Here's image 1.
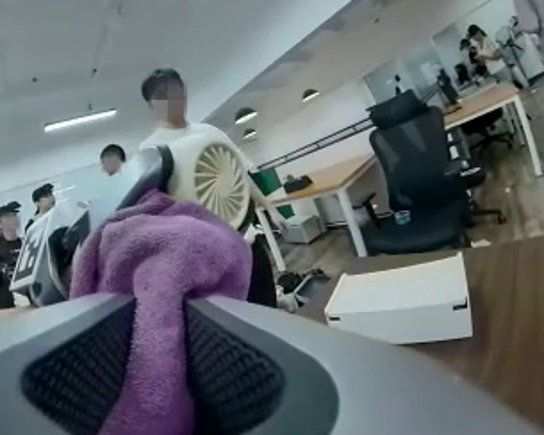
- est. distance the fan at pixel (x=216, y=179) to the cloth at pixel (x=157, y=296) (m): 0.08
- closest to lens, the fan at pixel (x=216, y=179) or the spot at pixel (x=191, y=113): fan at pixel (x=216, y=179)
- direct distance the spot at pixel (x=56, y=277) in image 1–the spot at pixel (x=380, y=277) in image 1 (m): 0.59
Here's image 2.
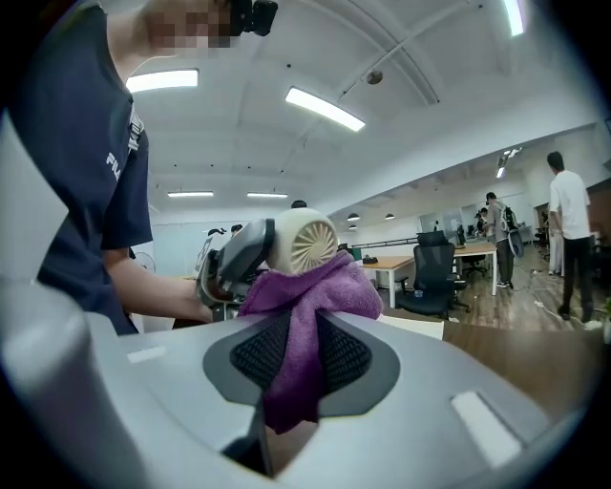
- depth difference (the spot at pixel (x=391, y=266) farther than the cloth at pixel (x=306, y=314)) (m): 1.75
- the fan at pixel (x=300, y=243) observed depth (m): 0.11
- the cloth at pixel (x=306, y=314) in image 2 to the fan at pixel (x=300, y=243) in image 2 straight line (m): 0.05
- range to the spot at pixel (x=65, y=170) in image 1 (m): 4.17
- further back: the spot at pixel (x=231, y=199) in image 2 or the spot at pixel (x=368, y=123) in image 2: spot at pixel (x=231, y=199) in image 2
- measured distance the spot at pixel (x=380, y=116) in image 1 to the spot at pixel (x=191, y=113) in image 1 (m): 3.46
